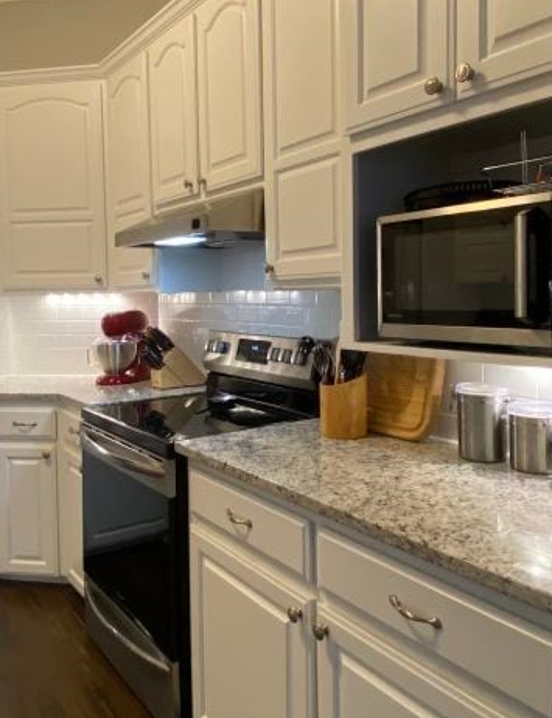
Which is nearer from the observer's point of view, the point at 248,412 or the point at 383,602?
the point at 383,602

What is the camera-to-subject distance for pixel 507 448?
1.62 meters

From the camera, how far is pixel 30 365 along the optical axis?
3584 millimetres

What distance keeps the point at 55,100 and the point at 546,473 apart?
2829 millimetres

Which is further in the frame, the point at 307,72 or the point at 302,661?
the point at 307,72

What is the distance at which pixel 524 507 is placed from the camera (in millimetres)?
1322

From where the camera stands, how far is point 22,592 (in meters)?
3.00

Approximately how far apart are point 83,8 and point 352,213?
2672mm

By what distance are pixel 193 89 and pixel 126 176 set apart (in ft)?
2.34

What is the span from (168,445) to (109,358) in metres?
1.29

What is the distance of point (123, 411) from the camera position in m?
2.36

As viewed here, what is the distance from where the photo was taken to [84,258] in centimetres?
317

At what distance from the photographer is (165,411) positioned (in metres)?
2.39

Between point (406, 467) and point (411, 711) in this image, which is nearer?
point (411, 711)

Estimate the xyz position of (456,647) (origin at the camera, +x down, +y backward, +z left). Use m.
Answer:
(0.49, -1.12, -0.30)

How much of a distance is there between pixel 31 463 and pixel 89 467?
658mm

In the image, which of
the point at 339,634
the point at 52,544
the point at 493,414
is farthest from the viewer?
the point at 52,544

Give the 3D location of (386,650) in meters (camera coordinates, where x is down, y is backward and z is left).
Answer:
(0.56, -1.27, -0.21)

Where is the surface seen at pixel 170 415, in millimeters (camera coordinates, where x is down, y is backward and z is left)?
(202, -2298, 383)

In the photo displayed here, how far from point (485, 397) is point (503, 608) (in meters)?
0.66

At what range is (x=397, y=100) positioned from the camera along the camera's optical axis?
4.78 ft

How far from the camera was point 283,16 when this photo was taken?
1.87 m

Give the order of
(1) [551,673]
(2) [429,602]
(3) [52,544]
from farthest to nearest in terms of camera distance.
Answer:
(3) [52,544]
(2) [429,602]
(1) [551,673]
